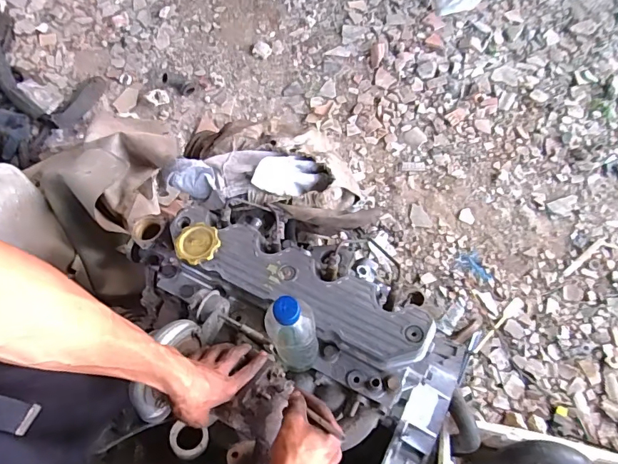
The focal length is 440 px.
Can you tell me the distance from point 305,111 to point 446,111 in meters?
0.507

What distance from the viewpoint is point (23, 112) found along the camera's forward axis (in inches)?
58.41

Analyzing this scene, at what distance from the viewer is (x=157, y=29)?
1692 millimetres

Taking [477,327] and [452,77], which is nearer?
[477,327]

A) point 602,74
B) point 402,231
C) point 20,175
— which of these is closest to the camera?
point 20,175

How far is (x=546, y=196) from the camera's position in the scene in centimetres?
145.4

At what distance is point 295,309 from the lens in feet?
1.675

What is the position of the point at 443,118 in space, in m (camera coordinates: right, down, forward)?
(0.480, -0.403, 1.559)

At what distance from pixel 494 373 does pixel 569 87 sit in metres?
1.074

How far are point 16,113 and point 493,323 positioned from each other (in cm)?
168.6

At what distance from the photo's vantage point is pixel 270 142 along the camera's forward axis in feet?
2.856

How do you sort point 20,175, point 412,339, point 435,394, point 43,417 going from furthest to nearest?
1. point 20,175
2. point 435,394
3. point 412,339
4. point 43,417

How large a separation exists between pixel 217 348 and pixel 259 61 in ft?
4.329

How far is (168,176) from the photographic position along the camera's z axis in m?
0.862

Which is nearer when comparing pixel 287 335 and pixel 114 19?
pixel 287 335

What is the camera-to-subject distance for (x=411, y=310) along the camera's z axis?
668mm

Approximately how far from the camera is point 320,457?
46.1 centimetres

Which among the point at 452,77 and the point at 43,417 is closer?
the point at 43,417

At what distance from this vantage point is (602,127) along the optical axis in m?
1.534

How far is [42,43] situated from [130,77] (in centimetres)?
40.7

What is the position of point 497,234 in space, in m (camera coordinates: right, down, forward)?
(0.607, 0.008, 1.411)

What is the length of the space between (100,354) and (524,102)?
64.12 inches

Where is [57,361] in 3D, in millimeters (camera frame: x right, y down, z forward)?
(-204, 105, 354)
